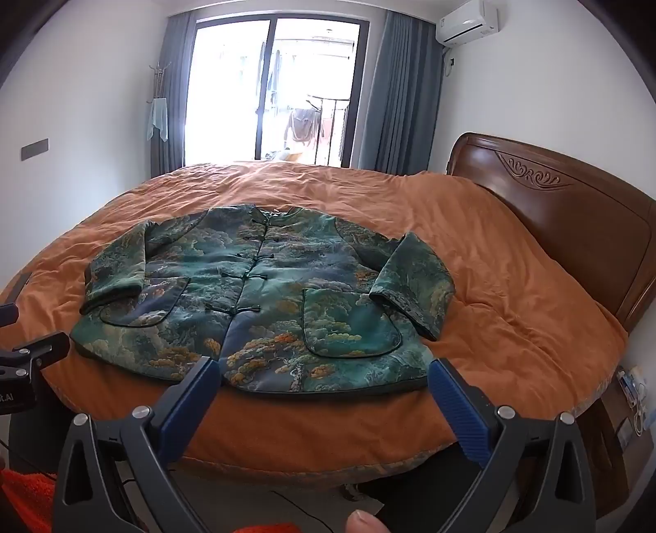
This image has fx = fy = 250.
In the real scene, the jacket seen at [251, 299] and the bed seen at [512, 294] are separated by 65.5 centimeters, point to point.
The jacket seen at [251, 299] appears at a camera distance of 41.4 centimeters.
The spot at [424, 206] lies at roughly 107.0 centimeters from the camera.
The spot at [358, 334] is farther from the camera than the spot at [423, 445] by 11.4 centimeters.
